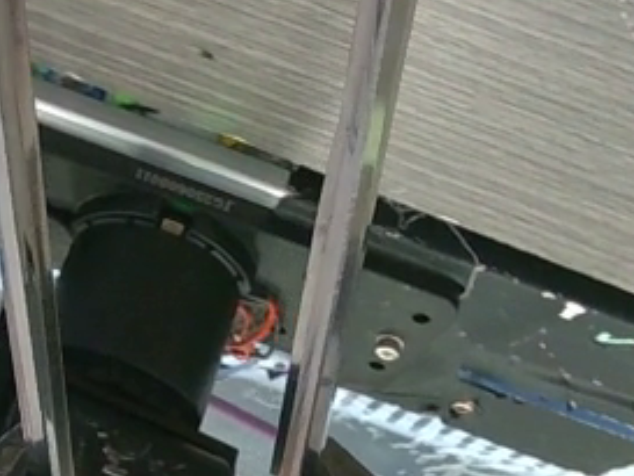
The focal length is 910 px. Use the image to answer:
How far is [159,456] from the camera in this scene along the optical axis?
0.233 m

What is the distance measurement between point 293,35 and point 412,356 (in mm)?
145

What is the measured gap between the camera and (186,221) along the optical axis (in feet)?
0.970

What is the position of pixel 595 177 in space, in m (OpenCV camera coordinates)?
(0.075, -0.016, 0.264)

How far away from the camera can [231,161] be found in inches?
11.44

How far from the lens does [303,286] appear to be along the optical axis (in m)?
0.331

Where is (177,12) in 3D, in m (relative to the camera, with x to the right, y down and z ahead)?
(-0.037, -0.059, 0.245)

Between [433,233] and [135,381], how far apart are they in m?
0.105

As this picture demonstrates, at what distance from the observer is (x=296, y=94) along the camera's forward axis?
261 millimetres

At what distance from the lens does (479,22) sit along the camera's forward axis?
23.0 cm

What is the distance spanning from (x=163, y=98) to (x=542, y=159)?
108 mm

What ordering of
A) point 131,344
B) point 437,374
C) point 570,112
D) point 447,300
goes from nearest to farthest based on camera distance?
point 570,112 → point 131,344 → point 447,300 → point 437,374

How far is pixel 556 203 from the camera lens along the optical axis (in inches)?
10.83

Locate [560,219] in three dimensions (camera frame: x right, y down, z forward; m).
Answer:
(0.070, -0.005, 0.280)

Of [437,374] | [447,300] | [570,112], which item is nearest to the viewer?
[570,112]

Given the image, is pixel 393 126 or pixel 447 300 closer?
pixel 393 126

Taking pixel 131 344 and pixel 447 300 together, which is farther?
pixel 447 300

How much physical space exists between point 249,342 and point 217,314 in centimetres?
5.8

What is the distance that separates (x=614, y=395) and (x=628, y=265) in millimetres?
81

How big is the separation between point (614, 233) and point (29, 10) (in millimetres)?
179

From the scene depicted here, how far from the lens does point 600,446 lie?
1.229 ft

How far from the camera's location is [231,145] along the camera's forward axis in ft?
0.932

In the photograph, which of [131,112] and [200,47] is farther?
[131,112]
